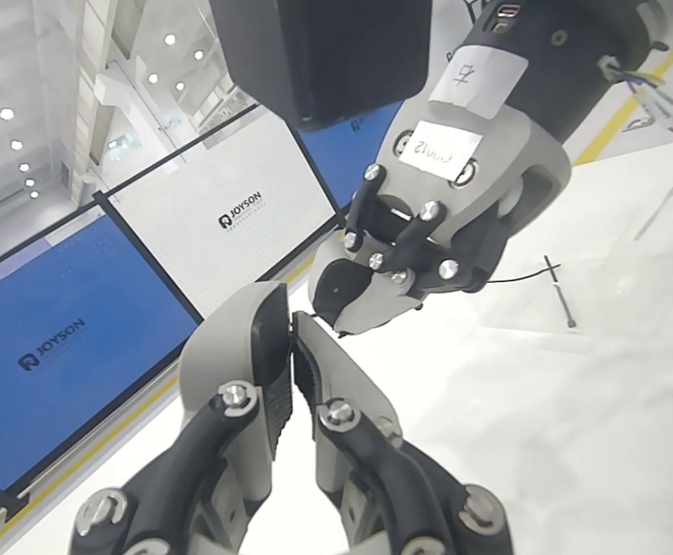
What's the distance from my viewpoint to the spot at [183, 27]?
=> approximately 15 feet
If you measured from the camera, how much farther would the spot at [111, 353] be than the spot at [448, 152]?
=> approximately 7 feet
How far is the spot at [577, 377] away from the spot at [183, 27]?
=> approximately 19 feet
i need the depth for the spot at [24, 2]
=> approximately 12 feet
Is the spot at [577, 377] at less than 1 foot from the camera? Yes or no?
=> yes
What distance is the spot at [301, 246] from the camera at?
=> approximately 10 feet
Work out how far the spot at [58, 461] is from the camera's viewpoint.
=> approximately 7 feet
